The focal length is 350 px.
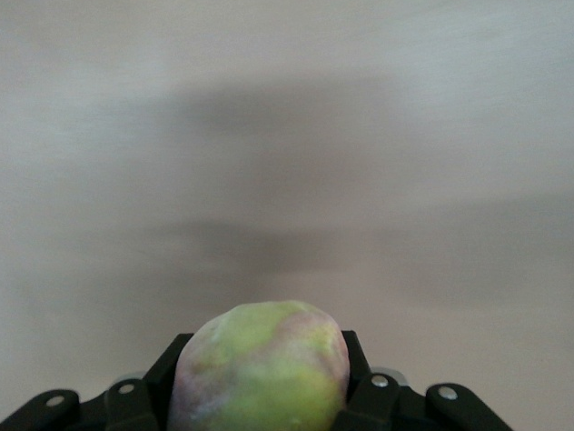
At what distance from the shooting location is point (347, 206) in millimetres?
242

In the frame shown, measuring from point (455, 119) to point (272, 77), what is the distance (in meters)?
0.115

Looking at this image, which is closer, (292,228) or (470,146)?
(470,146)

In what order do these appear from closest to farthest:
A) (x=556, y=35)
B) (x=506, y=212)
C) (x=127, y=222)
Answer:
(x=556, y=35) < (x=506, y=212) < (x=127, y=222)

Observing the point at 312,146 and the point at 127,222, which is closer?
the point at 312,146

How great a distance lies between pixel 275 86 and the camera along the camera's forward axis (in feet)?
0.738

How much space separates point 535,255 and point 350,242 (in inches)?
4.78

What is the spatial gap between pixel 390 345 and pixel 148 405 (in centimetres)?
21.5

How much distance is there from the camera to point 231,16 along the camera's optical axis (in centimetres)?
21.6

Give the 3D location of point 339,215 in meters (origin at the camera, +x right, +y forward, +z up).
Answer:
(0.036, 0.245, 0.000)

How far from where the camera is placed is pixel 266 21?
0.213 meters

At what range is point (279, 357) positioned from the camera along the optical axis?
111mm

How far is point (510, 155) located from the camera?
212 millimetres

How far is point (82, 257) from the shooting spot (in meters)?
0.301

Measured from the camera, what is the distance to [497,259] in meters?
0.234

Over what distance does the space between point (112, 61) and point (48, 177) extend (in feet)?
0.367

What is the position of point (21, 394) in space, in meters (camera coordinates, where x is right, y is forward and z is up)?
(-0.287, 0.378, -0.193)

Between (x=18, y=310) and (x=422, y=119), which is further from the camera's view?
(x=18, y=310)

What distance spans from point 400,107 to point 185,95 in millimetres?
141

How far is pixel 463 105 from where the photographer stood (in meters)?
0.208

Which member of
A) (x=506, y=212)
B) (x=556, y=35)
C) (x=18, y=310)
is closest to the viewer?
(x=556, y=35)

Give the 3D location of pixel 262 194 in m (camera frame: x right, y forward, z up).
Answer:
(-0.018, 0.251, 0.015)

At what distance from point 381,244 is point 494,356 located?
0.124 meters
